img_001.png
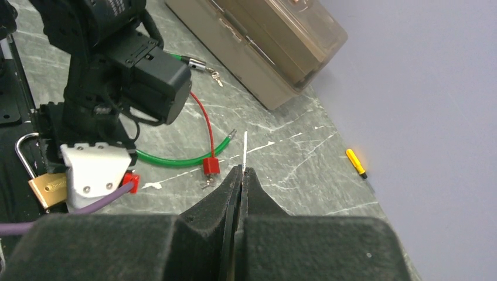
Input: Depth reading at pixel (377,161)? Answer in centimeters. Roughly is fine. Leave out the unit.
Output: 73
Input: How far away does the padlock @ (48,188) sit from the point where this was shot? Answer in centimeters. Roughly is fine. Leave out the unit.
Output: 34
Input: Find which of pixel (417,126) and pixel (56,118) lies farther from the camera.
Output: pixel (417,126)
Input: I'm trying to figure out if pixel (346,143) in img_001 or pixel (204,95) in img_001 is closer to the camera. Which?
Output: pixel (204,95) in img_001
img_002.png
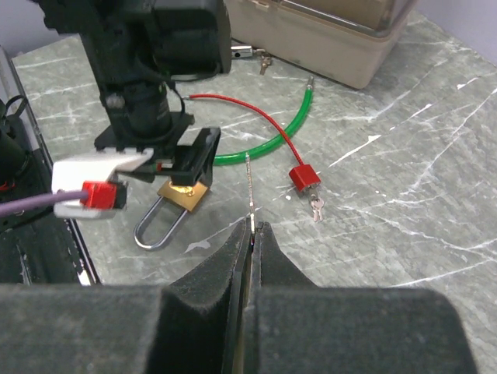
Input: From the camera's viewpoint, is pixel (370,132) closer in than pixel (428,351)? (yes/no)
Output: no
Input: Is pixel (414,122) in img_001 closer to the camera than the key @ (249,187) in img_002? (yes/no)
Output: no
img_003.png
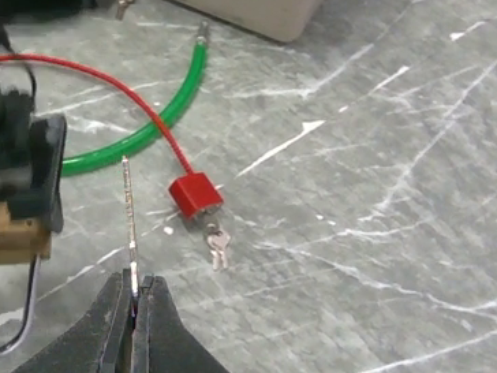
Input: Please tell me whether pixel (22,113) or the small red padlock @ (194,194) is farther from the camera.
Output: small red padlock @ (194,194)
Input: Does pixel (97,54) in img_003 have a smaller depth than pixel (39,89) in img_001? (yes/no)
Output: no
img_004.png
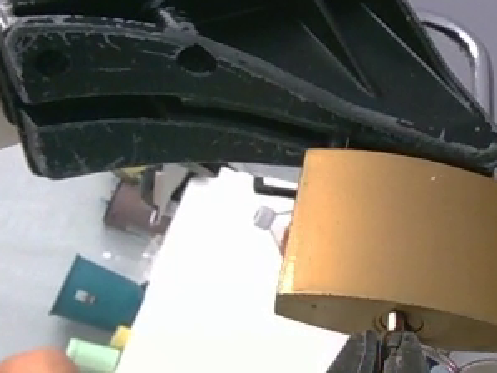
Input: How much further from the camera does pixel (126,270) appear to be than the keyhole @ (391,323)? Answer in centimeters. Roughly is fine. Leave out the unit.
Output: 295
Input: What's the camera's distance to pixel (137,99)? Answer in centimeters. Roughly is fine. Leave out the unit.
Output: 20
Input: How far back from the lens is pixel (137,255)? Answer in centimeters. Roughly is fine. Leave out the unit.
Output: 312
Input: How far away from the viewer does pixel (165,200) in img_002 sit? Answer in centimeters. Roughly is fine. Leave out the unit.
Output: 47
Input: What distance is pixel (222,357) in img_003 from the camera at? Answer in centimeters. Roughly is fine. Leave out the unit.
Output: 42
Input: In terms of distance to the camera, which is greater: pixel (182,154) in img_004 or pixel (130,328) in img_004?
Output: pixel (130,328) in img_004
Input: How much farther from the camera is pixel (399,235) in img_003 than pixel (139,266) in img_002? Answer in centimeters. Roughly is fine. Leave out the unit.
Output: 7
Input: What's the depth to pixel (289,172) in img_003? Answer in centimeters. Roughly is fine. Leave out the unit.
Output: 51
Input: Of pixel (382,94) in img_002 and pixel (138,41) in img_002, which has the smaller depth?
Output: pixel (138,41) in img_002
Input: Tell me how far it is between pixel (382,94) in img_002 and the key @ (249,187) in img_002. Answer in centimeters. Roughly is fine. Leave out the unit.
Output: 28
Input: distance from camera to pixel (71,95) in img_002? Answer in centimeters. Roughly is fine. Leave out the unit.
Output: 58
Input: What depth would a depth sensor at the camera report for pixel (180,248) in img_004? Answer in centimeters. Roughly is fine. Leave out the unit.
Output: 301
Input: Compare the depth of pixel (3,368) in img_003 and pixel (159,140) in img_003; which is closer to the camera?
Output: pixel (3,368) in img_003
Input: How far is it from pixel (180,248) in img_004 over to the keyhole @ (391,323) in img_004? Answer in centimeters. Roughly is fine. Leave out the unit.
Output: 289
